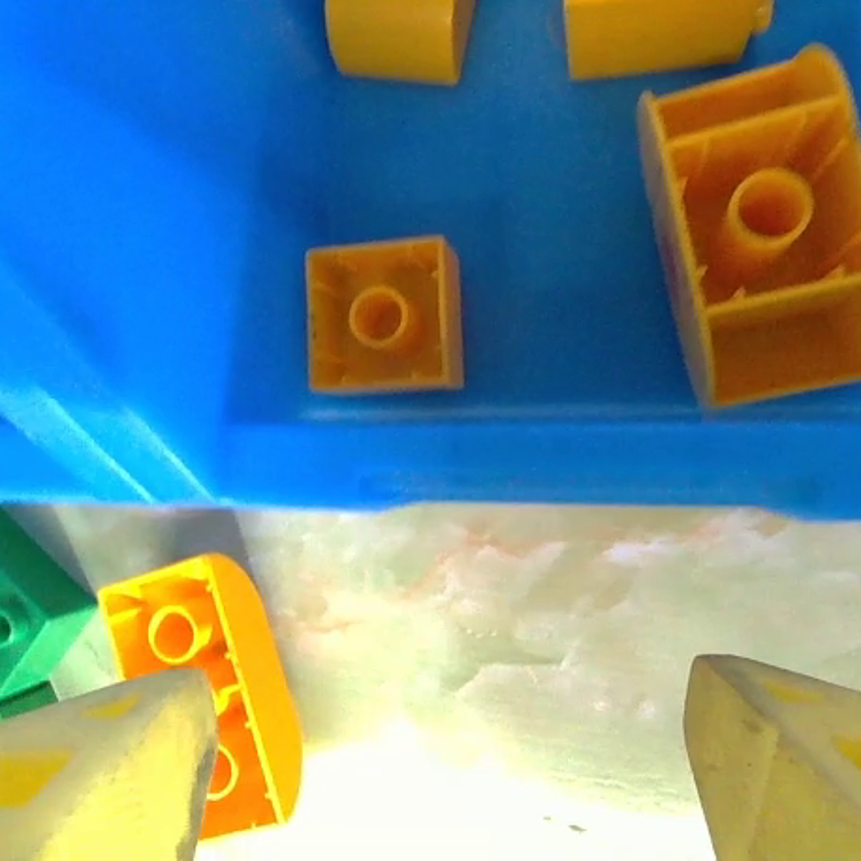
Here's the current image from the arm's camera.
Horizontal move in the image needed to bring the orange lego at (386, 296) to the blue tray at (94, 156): left.
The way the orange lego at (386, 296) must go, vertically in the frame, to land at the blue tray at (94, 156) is up.
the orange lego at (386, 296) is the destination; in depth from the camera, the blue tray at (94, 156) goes farther
